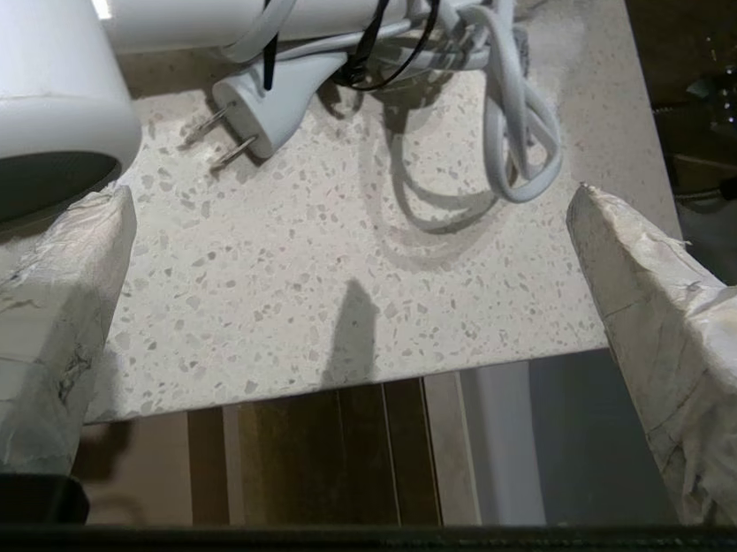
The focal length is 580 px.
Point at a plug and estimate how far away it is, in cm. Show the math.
Position in the image: (260, 113)
Edges: (235, 75), (298, 127)
Span in pixels = sqrt((298 - 235)^2 + (127 - 75)^2) = 82 px
True span: about 2.7 cm
Depth = focal length * true span / span in pixels = 580 * 2.7 / 82 = 19.1 cm
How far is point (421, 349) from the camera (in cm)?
22.5
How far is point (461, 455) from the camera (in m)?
0.56
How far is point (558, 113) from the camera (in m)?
0.31
